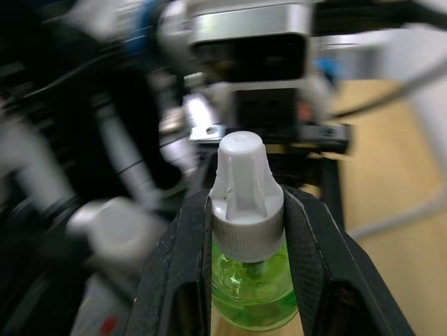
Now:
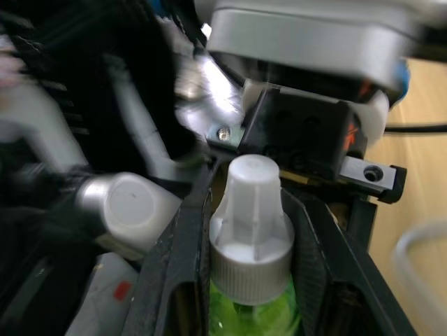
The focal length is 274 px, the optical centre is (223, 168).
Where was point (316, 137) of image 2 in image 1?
moved
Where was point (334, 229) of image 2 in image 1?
on the gripper
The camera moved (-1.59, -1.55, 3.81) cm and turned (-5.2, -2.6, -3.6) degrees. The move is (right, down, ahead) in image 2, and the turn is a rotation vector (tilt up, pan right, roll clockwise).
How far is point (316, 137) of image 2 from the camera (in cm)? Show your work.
Match in image 1: it moved, so can't triangulate
Depth by eye ≈ 9.9 cm
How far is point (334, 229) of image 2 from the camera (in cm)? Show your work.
Match in image 1: it moves with the camera, so can't triangulate
Depth by eye ≈ 6.8 cm
